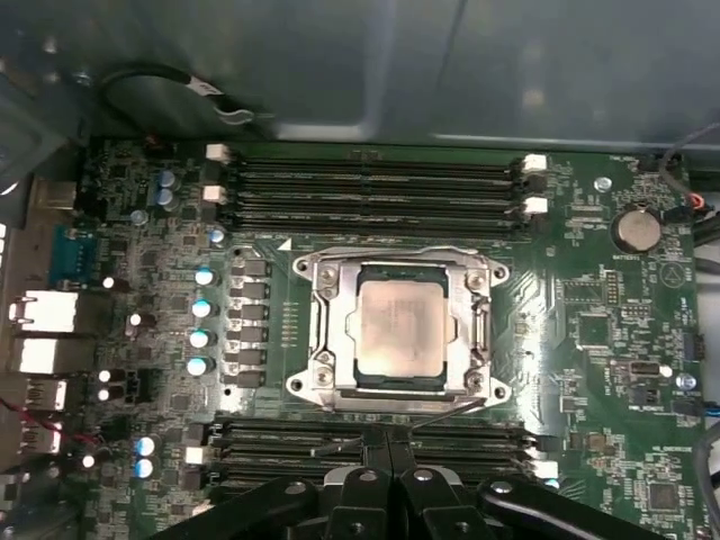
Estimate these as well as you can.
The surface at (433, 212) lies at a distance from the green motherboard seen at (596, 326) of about 9.5 centimeters.
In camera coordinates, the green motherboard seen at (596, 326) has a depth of 21.1 centimeters.
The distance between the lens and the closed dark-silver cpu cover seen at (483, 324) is 20.5 centimeters.
